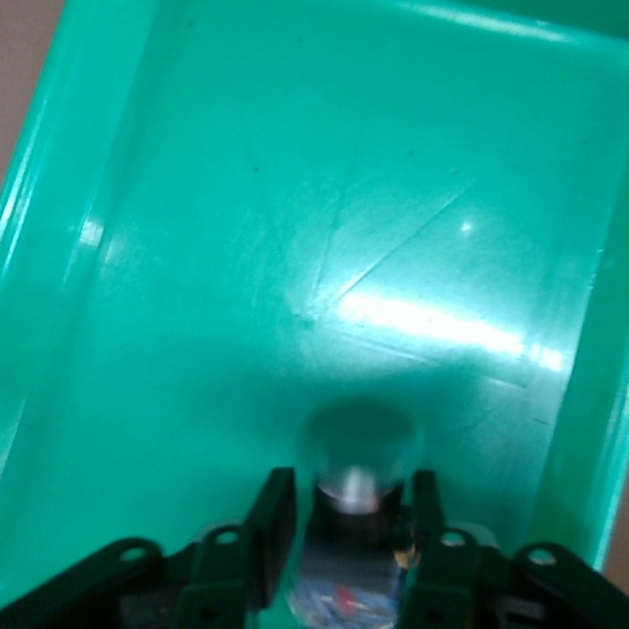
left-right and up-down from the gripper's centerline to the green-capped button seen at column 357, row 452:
Right: 0.1 cm, then up: 2.0 cm.
